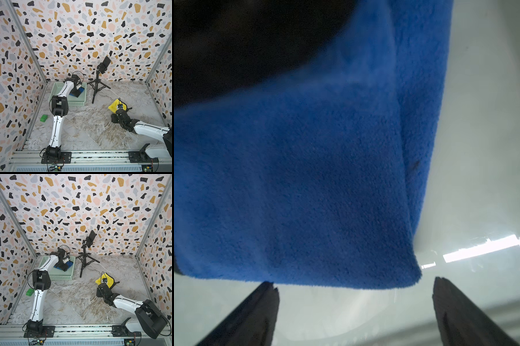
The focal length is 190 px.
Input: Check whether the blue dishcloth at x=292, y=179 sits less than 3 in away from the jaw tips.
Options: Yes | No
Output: Yes
